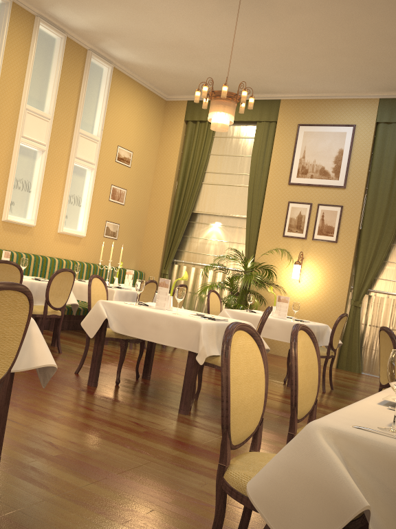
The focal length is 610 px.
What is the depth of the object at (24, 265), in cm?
684.7
